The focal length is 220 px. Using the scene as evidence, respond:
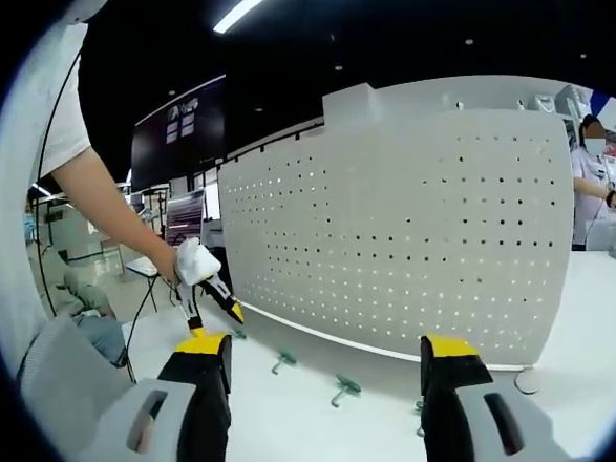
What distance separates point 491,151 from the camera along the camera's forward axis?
18.7cm

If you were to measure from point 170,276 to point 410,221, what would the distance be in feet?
1.393

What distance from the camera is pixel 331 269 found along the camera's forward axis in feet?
1.207

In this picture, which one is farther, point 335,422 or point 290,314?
point 290,314

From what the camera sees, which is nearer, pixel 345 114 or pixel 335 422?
pixel 335 422

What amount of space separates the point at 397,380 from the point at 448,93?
9.638 feet

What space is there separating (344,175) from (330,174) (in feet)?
0.087

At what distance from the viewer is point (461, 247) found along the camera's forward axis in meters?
0.233

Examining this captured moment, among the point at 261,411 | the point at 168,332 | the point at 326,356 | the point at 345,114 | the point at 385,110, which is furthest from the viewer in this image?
the point at 345,114

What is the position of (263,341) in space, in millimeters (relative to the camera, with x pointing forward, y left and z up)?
(403, 92, -222)

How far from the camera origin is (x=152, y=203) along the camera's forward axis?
14.008 ft

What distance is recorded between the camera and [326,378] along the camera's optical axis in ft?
0.946

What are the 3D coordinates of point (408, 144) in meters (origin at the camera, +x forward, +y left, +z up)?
(0.255, -0.130, 0.115)

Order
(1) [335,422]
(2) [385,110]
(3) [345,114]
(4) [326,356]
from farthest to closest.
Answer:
1. (3) [345,114]
2. (2) [385,110]
3. (4) [326,356]
4. (1) [335,422]

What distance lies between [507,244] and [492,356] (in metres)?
0.177

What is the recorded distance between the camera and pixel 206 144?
67.6 centimetres

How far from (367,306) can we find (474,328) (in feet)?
0.578

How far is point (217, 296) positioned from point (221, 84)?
27.97 inches

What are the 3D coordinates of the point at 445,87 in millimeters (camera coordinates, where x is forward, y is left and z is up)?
(1900, -1632, 1768)

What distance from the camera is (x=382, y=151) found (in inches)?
11.02

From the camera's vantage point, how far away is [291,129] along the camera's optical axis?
3.967 metres

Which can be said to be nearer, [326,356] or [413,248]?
[413,248]

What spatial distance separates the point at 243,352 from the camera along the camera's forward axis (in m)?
0.370
